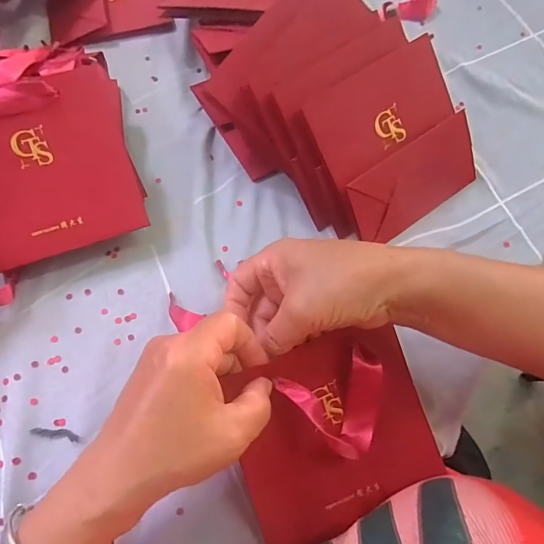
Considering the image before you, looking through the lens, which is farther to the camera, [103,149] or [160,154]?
[160,154]

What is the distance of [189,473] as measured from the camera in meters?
0.188

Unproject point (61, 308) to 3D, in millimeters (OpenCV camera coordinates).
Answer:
(-179, 31, 324)

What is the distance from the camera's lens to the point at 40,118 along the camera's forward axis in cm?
31.5

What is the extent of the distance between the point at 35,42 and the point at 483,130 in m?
0.502

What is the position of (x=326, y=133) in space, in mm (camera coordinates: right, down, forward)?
(43, -112, 329)

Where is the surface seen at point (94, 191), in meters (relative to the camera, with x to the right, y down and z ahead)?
(-0.149, -0.066, 0.324)

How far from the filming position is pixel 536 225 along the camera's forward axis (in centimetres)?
38.7

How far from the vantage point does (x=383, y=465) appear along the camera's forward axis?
28.4 centimetres

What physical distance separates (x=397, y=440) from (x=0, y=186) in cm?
36.2

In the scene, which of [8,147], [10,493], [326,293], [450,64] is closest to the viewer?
[326,293]

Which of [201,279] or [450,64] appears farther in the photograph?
[450,64]

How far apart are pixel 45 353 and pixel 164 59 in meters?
0.340

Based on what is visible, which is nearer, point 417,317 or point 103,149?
point 417,317

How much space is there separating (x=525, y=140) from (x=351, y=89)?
205mm

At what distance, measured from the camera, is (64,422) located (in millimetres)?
290

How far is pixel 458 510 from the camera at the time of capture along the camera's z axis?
8.80 inches

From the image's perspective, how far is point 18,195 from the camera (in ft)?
1.020

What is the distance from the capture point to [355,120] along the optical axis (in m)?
0.340

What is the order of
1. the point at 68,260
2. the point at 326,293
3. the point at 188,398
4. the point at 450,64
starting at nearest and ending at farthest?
1. the point at 188,398
2. the point at 326,293
3. the point at 68,260
4. the point at 450,64

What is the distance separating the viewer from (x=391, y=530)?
0.235 m

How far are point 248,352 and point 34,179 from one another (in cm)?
23.1

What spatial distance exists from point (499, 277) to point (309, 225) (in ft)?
0.565
